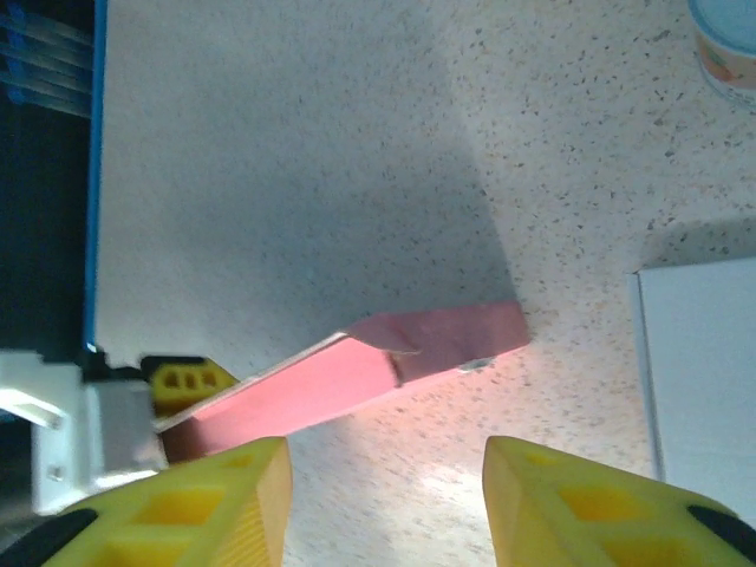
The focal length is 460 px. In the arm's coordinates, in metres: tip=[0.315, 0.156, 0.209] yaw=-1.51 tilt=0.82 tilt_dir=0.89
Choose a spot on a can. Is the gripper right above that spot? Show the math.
Can: pixel (725, 23)
Where the gripper would land: (611, 367)
Offset right in the picture ≈ 0.057 m
Offset up in the picture ≈ 0.137 m
Picture right, in the arm's axes = (cos(yaw), sin(yaw)) = (cos(-1.51), sin(-1.51)) = (0.061, -0.998)
Picture up, in the arm's axes = (-sin(yaw), cos(yaw)) = (0.998, 0.061)
Move = offset right × picture right + offset up × picture up = 0.057 × (0.061, -0.998) + 0.137 × (0.998, 0.061) = (0.140, -0.049) m
New position = tip + move = (0.315, 0.156) + (0.140, -0.049) = (0.455, 0.107) m
Length of the move = √(0.140² + (-0.049)²) = 0.148 m
Lined up (within 0.02 m)? 0.148 ≥ 0.02, so no
